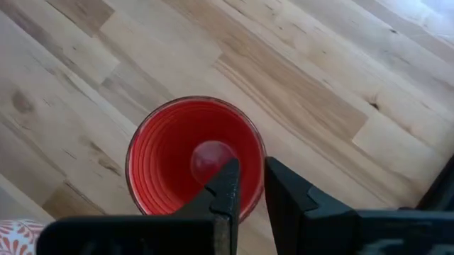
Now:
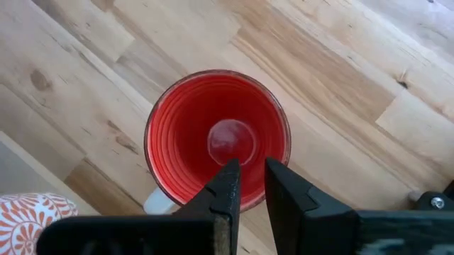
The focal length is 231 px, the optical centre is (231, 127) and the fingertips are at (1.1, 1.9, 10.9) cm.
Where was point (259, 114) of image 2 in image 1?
[238, 136]
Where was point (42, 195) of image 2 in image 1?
[17, 221]
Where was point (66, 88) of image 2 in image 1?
[48, 110]
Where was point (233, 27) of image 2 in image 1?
[215, 52]
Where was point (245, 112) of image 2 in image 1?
[227, 134]
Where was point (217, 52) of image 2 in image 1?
[200, 75]
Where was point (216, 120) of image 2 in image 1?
[198, 141]
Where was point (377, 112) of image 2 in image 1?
[352, 132]
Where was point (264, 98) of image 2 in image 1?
[243, 122]
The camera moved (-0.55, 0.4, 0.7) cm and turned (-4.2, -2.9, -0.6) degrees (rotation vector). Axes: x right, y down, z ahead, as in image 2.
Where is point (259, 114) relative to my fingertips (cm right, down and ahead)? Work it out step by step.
Same point in image 1: (238, 136)
Lens distortion: small
With the camera's turn undone = (238, 136) rotated by (4.2, 2.9, 0.6) degrees = (250, 119)
Shift in x = 250 − 259 = -9 px, too small to triangulate
Depth by eye ≈ 16.4 cm
Right of the camera = (x − centre x) × depth ÷ focal length = (259 − 231) × 16.4 ÷ 231 = 2.0 cm
Down from the camera = (y − centre y) × depth ÷ focal length = (114 − 127) × 16.4 ÷ 231 = -0.9 cm
Offset = (right, down, depth) − fingertips = (2.0, -0.9, 16.4) − (1.1, 1.9, 10.9) = (0.9, -2.8, 5.5) cm
Between the fingers? no
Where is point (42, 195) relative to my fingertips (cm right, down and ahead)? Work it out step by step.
Same point in image 1: (17, 221)
Lens distortion: small
With the camera's turn undone = (17, 221) rotated by (4.2, 2.9, 0.6) degrees = (42, 196)
Shift in y = 196 − 195 = 1 px, too small to triangulate
Depth by eye ≈ 18.7 cm
Right of the camera ≈ -15.5 cm
Down from the camera ≈ 5.6 cm
Offset = (right, down, depth) − fingertips = (-15.5, 5.6, 18.7) − (1.1, 1.9, 10.9) = (-16.6, 3.7, 7.8) cm
Between the fingers? no
